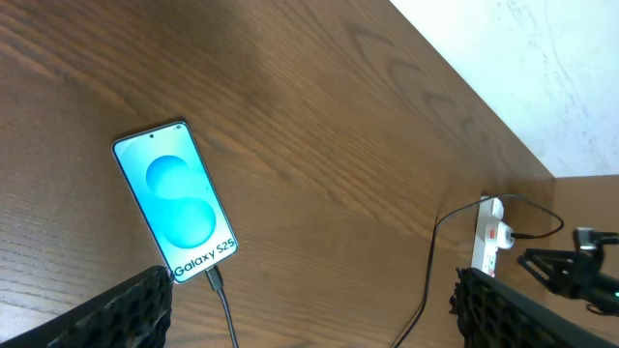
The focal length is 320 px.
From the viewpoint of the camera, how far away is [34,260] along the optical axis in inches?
9.59

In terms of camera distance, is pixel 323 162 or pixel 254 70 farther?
pixel 323 162

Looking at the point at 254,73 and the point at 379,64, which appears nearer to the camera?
the point at 254,73

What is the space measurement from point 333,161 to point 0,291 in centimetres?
34.4

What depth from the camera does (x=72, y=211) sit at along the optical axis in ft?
0.848

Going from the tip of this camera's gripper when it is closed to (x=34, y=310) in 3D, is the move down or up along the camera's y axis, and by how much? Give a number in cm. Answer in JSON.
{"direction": "down", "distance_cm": 7.2}

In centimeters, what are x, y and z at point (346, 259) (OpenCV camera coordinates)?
(4.8, 11.8, 43.9)

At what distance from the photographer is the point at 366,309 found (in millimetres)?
459

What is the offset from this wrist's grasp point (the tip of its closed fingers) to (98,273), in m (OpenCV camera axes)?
(-0.183, 0.051, 0.173)

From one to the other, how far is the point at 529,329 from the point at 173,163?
29.5 centimetres

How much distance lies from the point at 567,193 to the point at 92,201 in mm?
1166

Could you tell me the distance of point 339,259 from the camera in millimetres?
431

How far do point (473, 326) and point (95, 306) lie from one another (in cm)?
10.2

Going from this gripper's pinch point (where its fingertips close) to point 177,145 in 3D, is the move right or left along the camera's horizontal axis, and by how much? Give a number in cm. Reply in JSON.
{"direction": "left", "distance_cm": 12.9}

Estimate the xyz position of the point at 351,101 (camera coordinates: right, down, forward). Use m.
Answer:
(0.057, -0.107, 0.457)

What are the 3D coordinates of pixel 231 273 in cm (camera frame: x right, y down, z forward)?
(-8.7, 10.6, 33.9)

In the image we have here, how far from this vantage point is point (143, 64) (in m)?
0.294

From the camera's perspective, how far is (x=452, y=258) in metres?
0.603

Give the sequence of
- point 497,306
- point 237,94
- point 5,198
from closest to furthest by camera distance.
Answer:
point 497,306 < point 5,198 < point 237,94

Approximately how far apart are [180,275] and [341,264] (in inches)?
8.50

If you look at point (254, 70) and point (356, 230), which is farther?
point (356, 230)

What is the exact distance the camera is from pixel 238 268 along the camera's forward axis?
34.4 centimetres

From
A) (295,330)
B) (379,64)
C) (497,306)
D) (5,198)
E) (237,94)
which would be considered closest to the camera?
(497,306)

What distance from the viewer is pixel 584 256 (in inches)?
20.24

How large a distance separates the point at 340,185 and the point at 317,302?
0.516 feet

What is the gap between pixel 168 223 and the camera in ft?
0.968

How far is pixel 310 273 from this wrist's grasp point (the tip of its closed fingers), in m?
0.319
